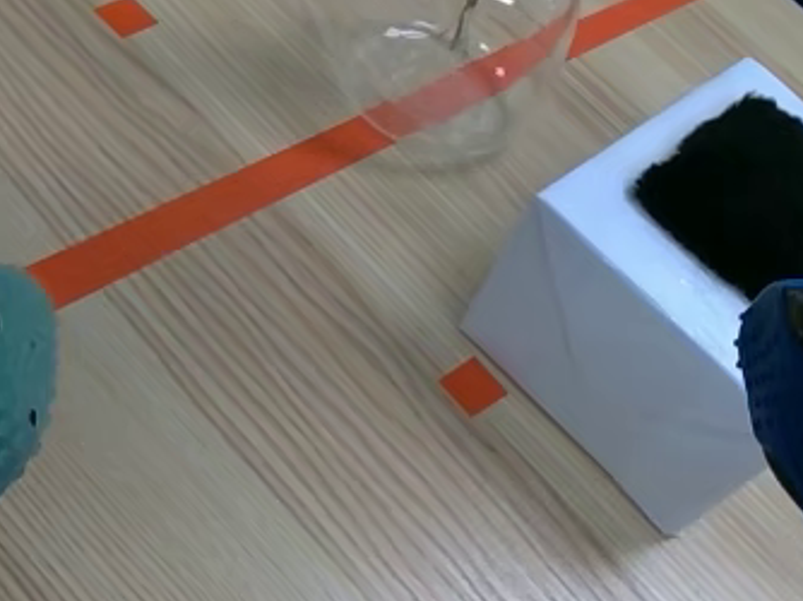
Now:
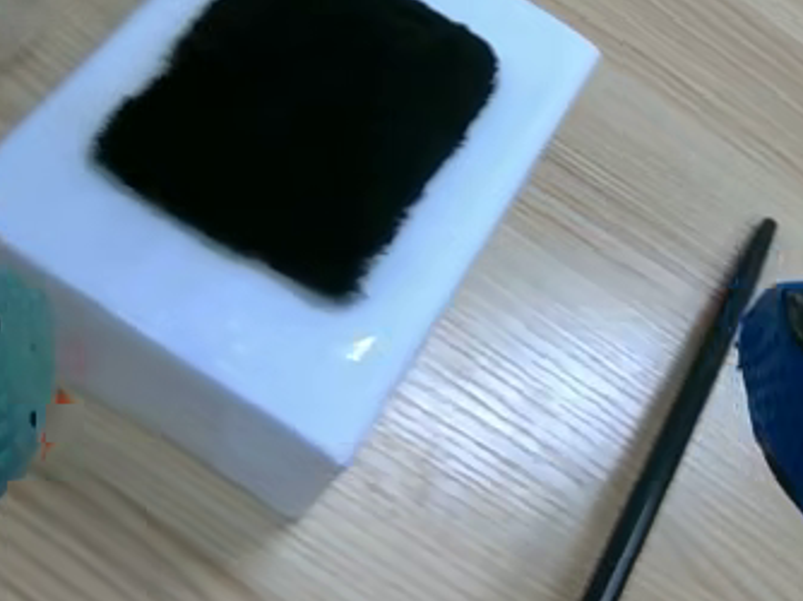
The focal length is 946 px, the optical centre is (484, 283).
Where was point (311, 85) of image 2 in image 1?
[773, 188]
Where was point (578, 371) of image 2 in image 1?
out of view
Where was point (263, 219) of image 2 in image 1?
[746, 260]
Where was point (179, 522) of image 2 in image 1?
[580, 512]
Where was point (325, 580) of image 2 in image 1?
[688, 594]
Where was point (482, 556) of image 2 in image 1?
out of view
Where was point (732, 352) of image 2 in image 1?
out of view
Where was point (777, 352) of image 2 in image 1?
on the gripper
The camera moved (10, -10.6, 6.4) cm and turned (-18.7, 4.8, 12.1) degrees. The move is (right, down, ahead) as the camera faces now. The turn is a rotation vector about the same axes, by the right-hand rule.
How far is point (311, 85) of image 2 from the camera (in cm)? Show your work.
In image 1: (773, 188)
Lens distortion: small
With the camera's turn undone = (773, 188) rotated by (18.7, -4.8, -12.1) degrees = (650, -196)
Shift in x = 650 - 311 = 339 px
Pixels from centre = 650 - 484 = 166 px
Depth = (focal length * move right - pixels from centre * move ahead) / shift = (946 * 10 - 166 * 6.4) / 339 = (9460 - 1062.4) / 339 = 8397.6 / 339 = 24.8 cm
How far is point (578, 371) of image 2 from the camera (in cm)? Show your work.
In image 1: out of view, so can't triangulate
Depth ~ 33.4 cm
